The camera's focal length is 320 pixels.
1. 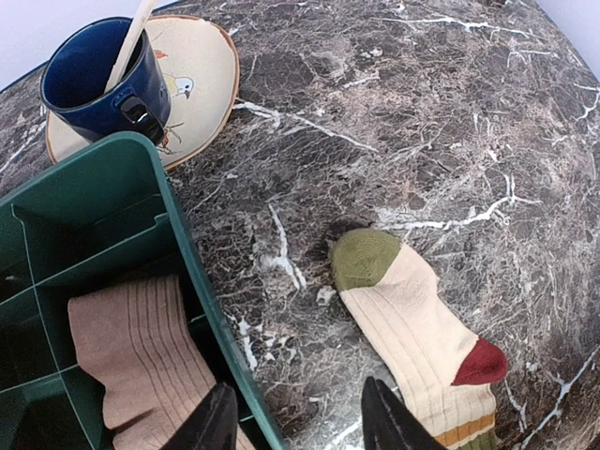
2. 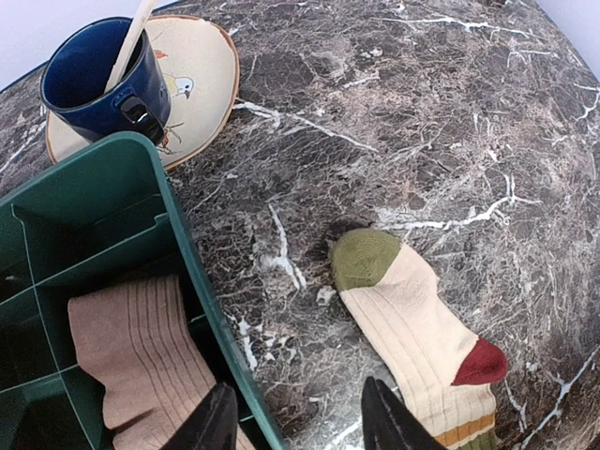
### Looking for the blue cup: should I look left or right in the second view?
left

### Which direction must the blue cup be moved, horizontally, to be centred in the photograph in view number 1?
right

